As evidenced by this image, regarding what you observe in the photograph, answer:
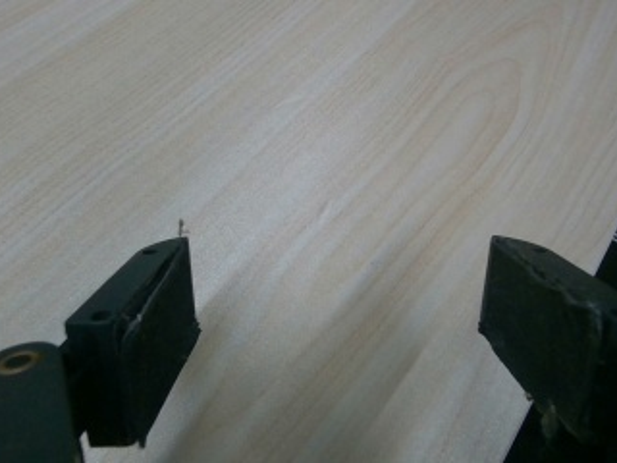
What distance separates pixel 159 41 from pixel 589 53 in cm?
17.5

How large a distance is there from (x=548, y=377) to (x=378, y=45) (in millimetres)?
135

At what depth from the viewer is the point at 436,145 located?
0.148 metres

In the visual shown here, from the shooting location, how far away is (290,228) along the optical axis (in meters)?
0.130

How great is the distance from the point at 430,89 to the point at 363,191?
0.054 meters

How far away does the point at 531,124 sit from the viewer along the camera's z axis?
0.513ft

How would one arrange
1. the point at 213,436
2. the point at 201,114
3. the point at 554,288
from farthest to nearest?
the point at 201,114, the point at 213,436, the point at 554,288

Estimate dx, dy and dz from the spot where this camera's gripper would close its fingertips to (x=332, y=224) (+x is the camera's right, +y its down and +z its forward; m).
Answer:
(-0.002, -0.010, 0.018)

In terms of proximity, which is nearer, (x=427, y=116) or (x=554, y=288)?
(x=554, y=288)

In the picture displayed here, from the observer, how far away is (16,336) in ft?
0.358

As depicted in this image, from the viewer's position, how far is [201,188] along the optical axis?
0.132m

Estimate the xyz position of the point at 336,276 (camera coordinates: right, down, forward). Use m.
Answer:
(0.008, 0.014, 0.125)

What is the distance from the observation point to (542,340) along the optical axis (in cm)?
7.4

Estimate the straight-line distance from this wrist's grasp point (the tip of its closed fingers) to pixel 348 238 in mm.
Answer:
18

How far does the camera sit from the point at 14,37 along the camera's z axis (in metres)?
0.147

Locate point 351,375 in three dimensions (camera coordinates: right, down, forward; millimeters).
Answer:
(12, 39, 115)

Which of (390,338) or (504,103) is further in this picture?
(504,103)

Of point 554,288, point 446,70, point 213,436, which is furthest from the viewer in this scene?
point 446,70

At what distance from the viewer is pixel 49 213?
0.123 meters

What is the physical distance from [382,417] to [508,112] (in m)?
0.119

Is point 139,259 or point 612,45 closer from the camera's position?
point 139,259

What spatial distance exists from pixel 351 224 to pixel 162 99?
78 millimetres

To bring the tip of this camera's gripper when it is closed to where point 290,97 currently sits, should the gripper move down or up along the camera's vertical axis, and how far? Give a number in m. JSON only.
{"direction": "up", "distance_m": 0.055}

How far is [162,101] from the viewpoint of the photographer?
0.470 ft

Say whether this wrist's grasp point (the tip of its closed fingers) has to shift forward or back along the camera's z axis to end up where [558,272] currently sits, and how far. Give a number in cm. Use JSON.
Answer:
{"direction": "back", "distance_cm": 3.9}

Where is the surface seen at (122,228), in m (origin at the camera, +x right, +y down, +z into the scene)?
(-0.055, -0.001, 0.124)

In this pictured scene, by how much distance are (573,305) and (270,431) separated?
7.7 cm
